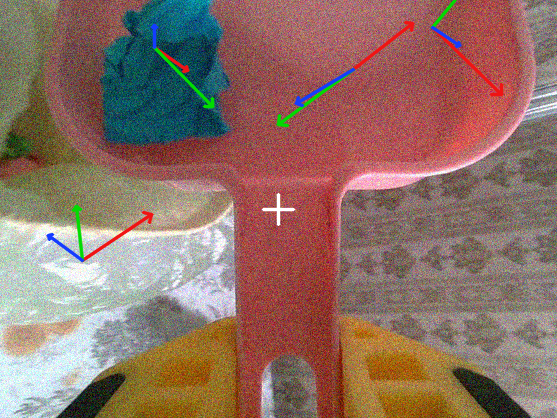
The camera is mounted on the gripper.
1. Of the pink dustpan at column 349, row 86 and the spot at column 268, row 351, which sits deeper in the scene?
the pink dustpan at column 349, row 86
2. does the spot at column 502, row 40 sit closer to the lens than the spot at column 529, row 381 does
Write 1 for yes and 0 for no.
1
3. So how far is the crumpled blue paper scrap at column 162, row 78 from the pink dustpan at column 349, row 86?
6.4 cm
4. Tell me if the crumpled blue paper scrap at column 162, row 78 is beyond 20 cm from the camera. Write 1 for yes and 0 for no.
0
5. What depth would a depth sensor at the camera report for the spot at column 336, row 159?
11.7 cm
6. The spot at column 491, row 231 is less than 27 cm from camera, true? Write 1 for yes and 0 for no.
0
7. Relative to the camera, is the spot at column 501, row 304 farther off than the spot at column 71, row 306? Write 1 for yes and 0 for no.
1
